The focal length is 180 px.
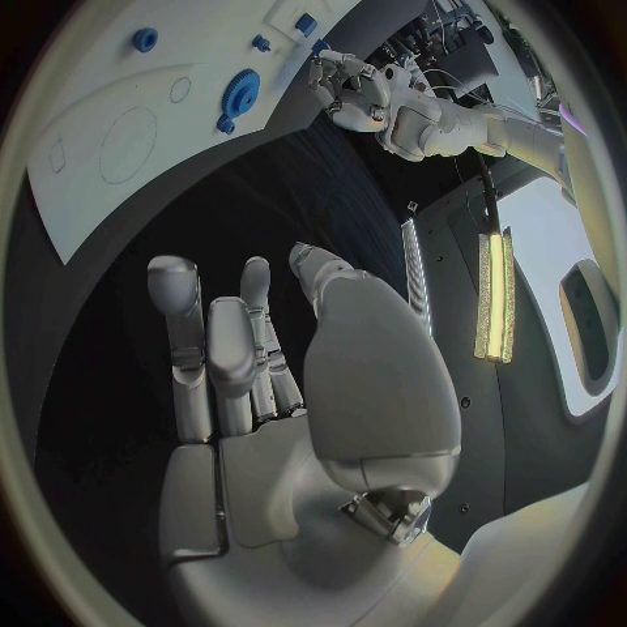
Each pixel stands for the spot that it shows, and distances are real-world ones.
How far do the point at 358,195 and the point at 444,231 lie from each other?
1289 millimetres

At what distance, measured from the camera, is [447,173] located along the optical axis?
5.869 feet

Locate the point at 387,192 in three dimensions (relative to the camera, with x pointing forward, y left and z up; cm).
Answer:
(245.6, -128.1, 157.6)

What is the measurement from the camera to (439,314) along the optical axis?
1524 millimetres

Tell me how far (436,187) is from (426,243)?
83.8 centimetres

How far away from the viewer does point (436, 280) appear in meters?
1.700

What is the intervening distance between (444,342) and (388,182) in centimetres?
211.1

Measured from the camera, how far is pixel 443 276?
1.636m

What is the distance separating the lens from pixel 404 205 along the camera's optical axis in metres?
2.483

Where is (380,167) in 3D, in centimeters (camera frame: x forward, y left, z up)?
(222.2, -110.3, 178.4)

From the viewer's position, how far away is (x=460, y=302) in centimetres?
135.2

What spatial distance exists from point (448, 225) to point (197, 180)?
266.4cm

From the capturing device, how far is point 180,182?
20.4cm

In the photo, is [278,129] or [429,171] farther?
[429,171]

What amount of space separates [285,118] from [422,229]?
8.678 feet

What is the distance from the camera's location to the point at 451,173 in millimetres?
1753

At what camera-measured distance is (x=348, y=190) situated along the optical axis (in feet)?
4.862

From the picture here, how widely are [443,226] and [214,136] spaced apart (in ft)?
8.766

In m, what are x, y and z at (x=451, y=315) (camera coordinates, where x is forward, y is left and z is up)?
(1.399, -1.397, -0.015)
